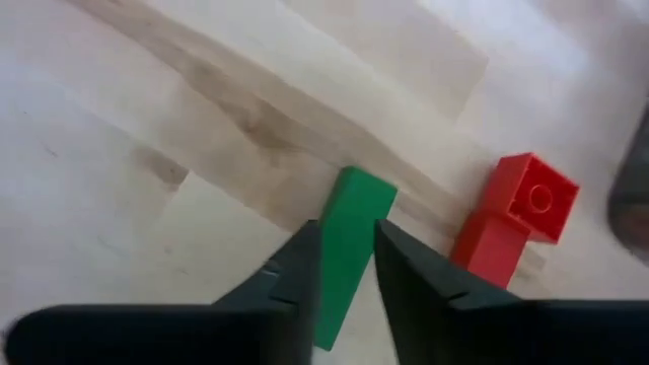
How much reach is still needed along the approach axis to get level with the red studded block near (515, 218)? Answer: about 35 millimeters
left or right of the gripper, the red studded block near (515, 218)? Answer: right
